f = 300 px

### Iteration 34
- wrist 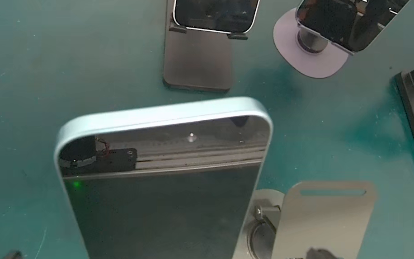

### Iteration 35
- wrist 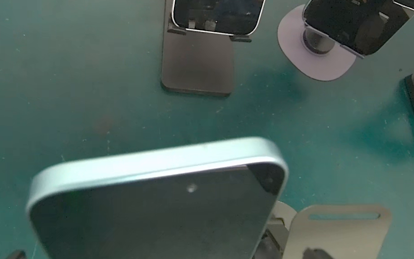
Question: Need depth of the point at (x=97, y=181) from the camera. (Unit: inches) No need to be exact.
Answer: 3

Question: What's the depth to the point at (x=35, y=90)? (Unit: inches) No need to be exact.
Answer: 10

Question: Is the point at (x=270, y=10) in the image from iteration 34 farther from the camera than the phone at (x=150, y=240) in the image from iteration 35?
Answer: Yep.

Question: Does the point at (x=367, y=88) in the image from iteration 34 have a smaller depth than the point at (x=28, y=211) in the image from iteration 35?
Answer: Nope.

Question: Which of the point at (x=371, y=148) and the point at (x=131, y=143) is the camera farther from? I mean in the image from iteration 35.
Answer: point at (x=371, y=148)

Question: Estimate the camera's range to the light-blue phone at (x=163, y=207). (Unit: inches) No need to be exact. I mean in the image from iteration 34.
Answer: 5

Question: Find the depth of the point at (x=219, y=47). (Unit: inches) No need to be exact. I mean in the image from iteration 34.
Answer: 13

